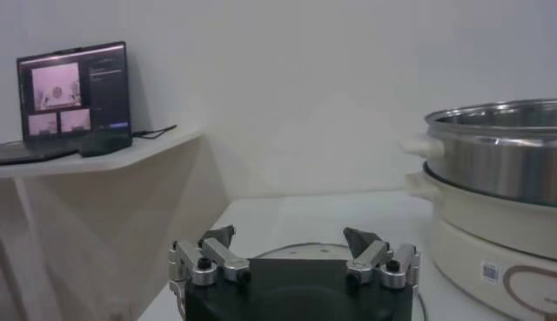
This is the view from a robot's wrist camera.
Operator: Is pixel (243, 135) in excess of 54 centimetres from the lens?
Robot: Yes
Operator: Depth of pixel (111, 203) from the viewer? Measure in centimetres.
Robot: Depth: 91.5 centimetres.
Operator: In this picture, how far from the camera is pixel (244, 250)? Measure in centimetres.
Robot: The depth is 55.5 centimetres.
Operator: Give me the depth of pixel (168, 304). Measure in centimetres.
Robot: That's 43.8 centimetres.
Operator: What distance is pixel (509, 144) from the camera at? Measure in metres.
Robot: Estimated at 0.288 metres.
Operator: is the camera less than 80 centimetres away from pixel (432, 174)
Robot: Yes
